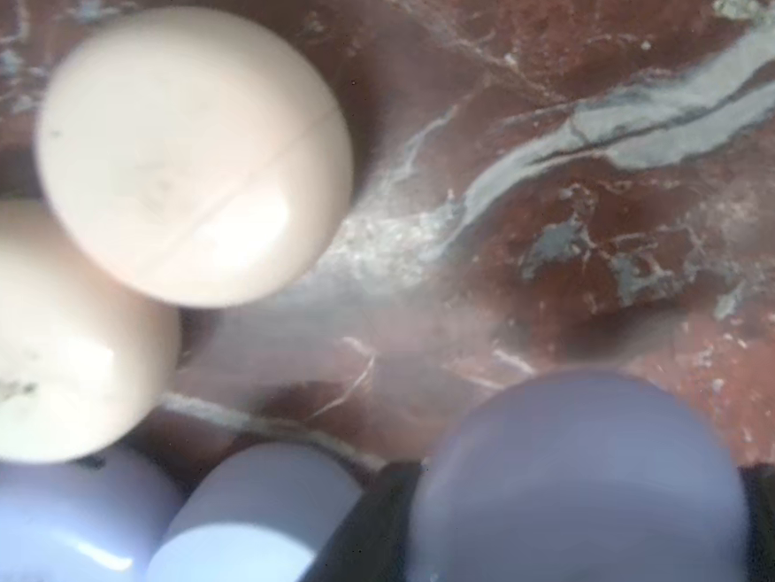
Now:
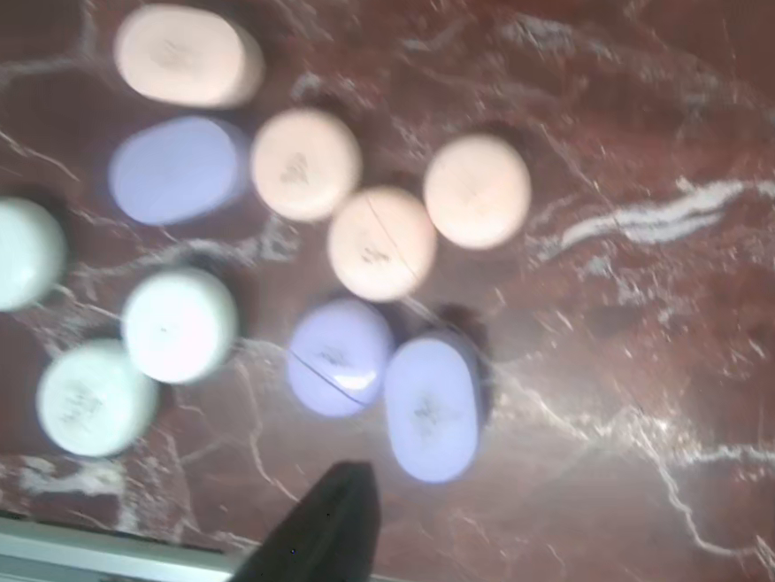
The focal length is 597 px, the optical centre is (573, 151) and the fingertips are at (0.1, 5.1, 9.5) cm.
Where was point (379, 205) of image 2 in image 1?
out of view
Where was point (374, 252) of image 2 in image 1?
out of view
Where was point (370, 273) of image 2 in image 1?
[12, 428]
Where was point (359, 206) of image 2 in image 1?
out of view
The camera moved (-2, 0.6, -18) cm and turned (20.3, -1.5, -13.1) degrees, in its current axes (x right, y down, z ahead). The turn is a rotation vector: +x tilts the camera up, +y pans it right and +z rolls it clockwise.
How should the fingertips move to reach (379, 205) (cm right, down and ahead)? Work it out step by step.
Same point in image 1: out of view, so can't triangulate
Estimated depth ≈ 27.5 cm
Right of the camera = (x - centre x) * depth / focal length = (379 - 573) * 27.5 / 597 = -8.9 cm
Down from the camera = (y - centre y) * depth / focal length = (205 - 151) * 27.5 / 597 = 2.5 cm
Offset = (right, down, depth) - fingertips = (-8.9, 2.5, 27.5) - (0.1, 5.1, 9.5) = (-9.0, -2.6, 18.0) cm
Would closing now pinch that exact spot? no
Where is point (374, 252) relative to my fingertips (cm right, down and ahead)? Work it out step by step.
Same point in image 1: out of view, so can't triangulate
Estimated depth ≈ 27.3 cm
Right of the camera ≈ -9.1 cm
Down from the camera ≈ 4.3 cm
Offset = (right, down, depth) - fingertips = (-9.1, 4.3, 27.3) - (0.1, 5.1, 9.5) = (-9.2, -0.8, 17.8) cm
Would closing now pinch that exact spot? no
